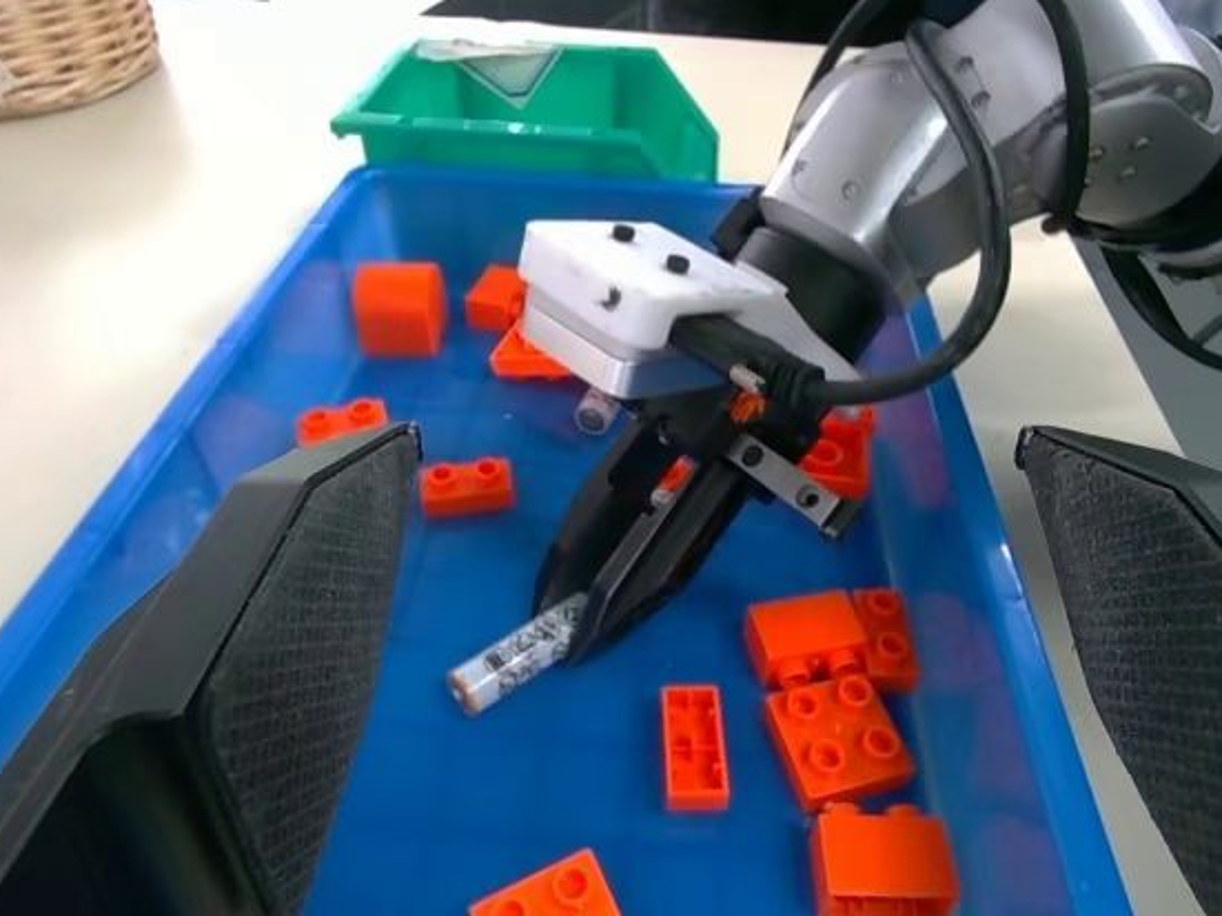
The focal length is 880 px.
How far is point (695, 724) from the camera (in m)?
0.232
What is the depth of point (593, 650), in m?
0.248
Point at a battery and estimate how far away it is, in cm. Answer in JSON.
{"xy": [513, 659], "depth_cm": 23.9}
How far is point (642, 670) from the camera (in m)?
0.250
